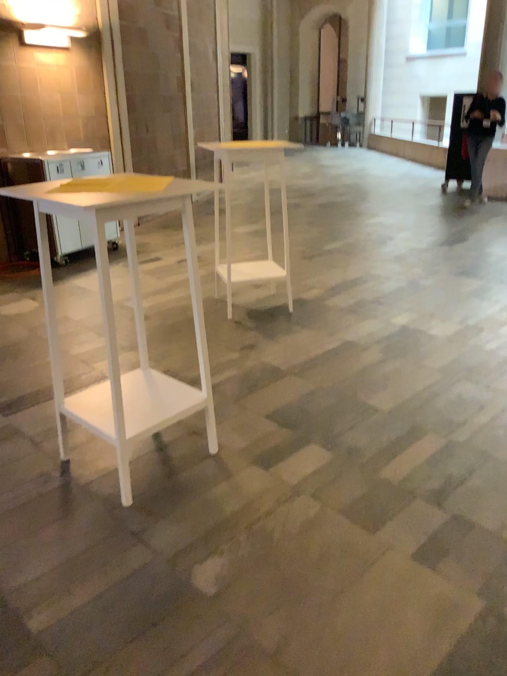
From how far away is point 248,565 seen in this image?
1.92 metres

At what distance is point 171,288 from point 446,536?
3314 mm

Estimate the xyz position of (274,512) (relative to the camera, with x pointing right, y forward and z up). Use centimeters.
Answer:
(8, 217, -68)

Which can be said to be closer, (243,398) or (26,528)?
(26,528)

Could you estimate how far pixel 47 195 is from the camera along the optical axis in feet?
6.68

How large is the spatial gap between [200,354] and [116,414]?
41 cm

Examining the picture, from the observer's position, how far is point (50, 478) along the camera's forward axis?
2.38 meters

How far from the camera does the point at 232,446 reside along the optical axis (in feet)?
8.49

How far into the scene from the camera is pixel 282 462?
247 centimetres

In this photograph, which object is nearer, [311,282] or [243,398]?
[243,398]

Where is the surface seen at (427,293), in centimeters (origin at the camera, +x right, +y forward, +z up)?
(141, 456, 35)

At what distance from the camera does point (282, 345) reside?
143 inches

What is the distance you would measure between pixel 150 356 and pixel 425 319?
1.95 metres

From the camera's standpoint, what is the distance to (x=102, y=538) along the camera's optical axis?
2.06 meters

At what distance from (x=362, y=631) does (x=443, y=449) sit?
3.52 ft

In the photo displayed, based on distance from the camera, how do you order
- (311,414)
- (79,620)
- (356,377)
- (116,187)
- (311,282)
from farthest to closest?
(311,282) → (356,377) → (311,414) → (116,187) → (79,620)

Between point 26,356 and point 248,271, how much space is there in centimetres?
158

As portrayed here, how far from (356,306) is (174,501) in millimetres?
2493

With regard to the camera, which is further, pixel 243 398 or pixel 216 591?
pixel 243 398

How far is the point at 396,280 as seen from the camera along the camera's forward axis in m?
4.88

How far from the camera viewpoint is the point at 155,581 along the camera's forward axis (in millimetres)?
1870

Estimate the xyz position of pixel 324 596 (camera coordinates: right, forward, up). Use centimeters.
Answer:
(22, 180, -83)

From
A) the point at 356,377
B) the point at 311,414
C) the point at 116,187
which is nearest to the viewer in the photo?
the point at 116,187
